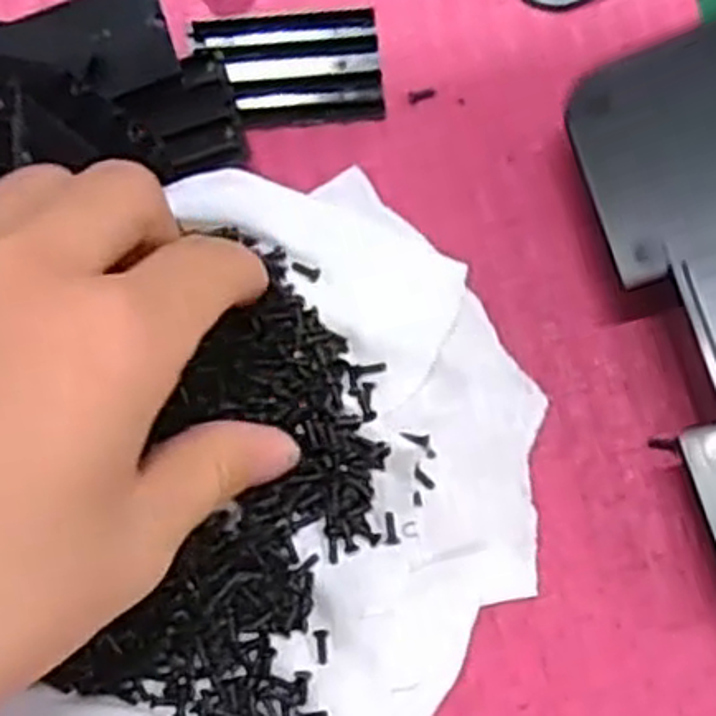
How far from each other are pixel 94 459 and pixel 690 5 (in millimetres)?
230

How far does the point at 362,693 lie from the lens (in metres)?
0.250

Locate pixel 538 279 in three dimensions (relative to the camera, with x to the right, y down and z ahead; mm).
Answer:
(49, -21, 293)

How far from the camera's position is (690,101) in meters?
0.276

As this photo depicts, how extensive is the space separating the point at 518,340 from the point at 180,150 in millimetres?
104

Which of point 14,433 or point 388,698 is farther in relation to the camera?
point 388,698

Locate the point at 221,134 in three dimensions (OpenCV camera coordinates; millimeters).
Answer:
(-37, -61, 296)

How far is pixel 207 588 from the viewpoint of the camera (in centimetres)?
25.8

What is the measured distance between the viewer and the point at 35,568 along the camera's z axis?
0.191 metres

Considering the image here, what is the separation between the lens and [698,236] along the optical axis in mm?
265

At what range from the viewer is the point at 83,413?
193mm

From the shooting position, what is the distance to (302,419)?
270 mm

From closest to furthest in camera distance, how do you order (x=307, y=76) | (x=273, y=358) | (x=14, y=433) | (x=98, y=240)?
(x=14, y=433)
(x=98, y=240)
(x=273, y=358)
(x=307, y=76)

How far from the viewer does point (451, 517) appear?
26.9 centimetres

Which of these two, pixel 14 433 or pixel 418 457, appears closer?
pixel 14 433

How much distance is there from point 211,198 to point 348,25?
0.072 m

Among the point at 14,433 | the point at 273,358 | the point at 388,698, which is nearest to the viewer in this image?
the point at 14,433

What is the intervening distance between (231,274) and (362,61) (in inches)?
4.08

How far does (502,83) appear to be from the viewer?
1.035 ft

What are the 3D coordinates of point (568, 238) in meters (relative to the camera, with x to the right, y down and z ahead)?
(0.058, -0.033, 0.297)

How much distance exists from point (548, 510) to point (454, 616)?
3.8cm

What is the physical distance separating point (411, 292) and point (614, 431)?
6.5cm
